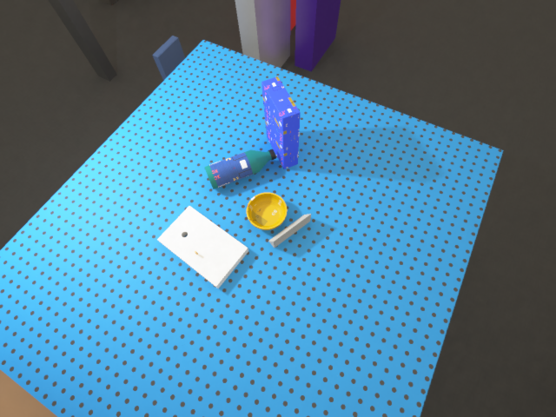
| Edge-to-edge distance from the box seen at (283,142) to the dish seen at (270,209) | 10.1 centimeters |
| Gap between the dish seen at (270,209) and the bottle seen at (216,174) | 7.1 centimeters |
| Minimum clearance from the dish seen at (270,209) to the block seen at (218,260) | 5.6 centimeters |
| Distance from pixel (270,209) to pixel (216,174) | 17.6 centimeters |
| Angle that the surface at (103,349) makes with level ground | 0° |
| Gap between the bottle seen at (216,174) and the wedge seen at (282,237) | 17.8 centimeters |
